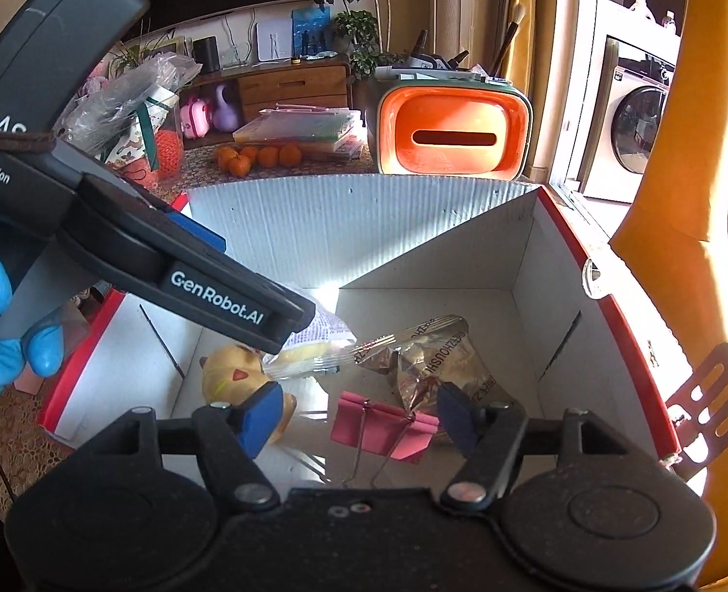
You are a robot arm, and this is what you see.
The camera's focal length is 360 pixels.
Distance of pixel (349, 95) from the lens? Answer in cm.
About 151.7 cm
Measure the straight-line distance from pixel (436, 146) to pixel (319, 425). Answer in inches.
About 12.7 in
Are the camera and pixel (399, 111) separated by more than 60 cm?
No
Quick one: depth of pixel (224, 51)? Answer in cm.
About 155.0 cm
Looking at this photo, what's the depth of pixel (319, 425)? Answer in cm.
About 22.7 cm
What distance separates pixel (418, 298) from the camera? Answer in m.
About 0.306 m
